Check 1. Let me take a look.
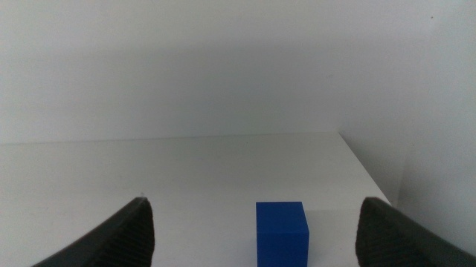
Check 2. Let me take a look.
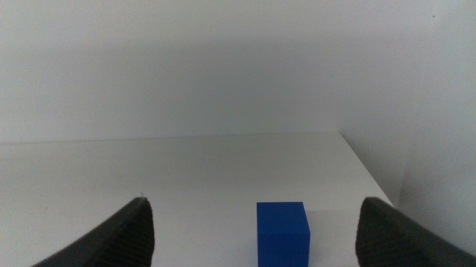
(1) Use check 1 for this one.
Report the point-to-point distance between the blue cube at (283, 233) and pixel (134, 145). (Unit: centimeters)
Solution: About 40.8 centimetres.
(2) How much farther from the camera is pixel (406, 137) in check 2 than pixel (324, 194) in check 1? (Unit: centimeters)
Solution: 20.4 centimetres.
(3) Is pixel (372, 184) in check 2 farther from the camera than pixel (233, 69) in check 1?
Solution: No.
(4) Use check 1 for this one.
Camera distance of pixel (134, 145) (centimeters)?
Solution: About 64.1 centimetres.
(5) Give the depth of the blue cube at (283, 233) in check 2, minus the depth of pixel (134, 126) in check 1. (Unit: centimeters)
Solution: -34.3 centimetres.
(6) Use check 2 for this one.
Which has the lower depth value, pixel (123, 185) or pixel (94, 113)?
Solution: Pixel (123, 185).
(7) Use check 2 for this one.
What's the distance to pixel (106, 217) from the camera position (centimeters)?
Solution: About 43.6 centimetres.
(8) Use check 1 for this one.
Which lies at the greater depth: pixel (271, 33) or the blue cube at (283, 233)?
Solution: Pixel (271, 33).
